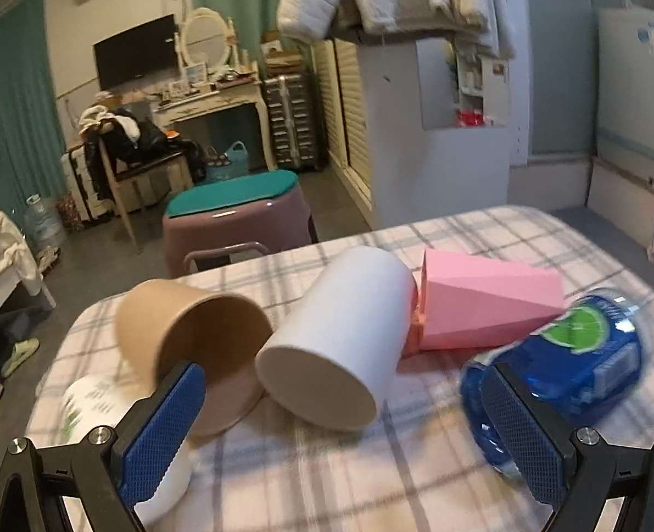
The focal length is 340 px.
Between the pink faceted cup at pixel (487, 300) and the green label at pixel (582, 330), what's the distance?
Just about 61 mm.
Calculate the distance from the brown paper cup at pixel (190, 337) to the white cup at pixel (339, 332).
Roughly 146 mm in a straight line.
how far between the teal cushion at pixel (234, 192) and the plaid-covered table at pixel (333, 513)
About 677 mm, straight-line.
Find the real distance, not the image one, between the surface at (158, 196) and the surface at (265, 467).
It comes to 2537 mm.
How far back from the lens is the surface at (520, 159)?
Looks like 1246 mm.
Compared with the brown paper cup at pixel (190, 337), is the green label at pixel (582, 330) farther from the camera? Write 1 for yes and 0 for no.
0
